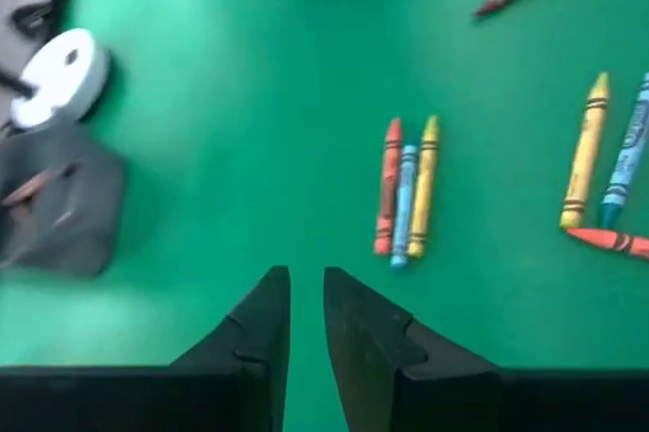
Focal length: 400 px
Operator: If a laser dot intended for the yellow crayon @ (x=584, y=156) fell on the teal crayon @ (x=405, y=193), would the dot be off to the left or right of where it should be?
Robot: left
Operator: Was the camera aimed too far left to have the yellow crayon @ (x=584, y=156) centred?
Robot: yes
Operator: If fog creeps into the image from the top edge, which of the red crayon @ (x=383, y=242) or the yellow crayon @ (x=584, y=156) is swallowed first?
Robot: the yellow crayon
